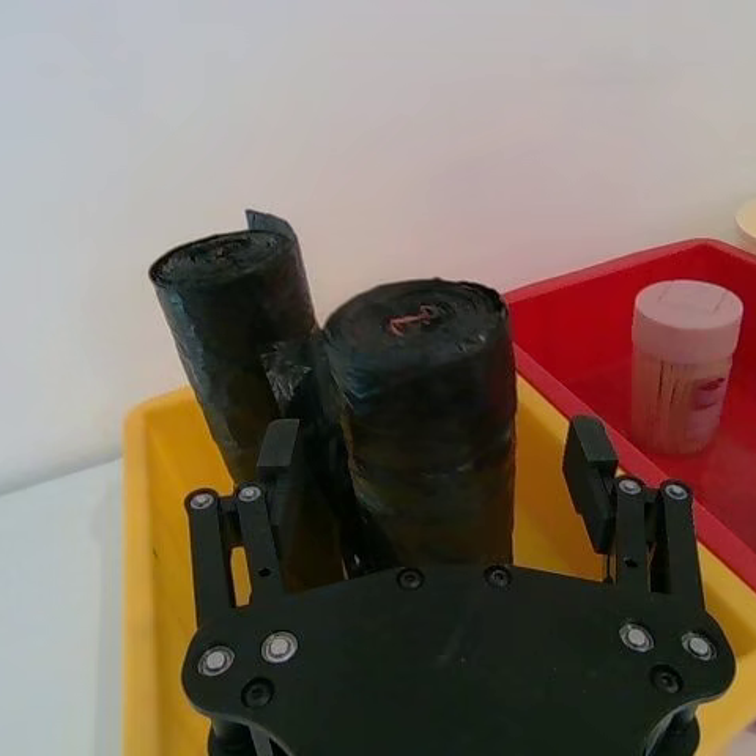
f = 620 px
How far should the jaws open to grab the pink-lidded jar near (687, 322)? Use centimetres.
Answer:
4.5 centimetres
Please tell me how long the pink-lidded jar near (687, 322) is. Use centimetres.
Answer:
9.0 centimetres
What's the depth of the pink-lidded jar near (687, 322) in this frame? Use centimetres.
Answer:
29.2 centimetres
